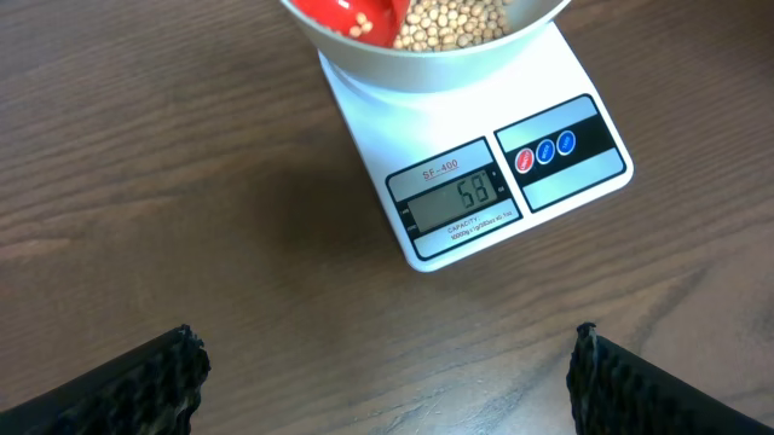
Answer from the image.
left/right distance from the fingertips to the grey display
Use meters. Roughly is fine.
right: 0.04 m

pointing line of jaws within 0.03 m of the scale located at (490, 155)
Return a boolean.
false

Current distance from fingertips to the blue MODE button located at (565, 143)? Use meters. Roughly is fine.
about 0.20 m

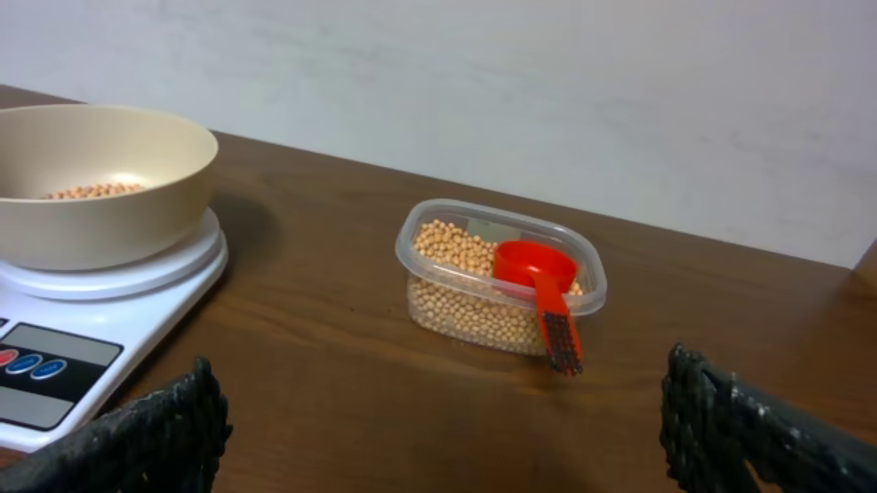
left/right distance from the fingertips to the bowl located at (71, 144)
Use meters. Roughly is fine.
left: 0.29 m

Current distance from fingertips to the red scoop? Use meters. Roughly is fine.
about 0.28 m

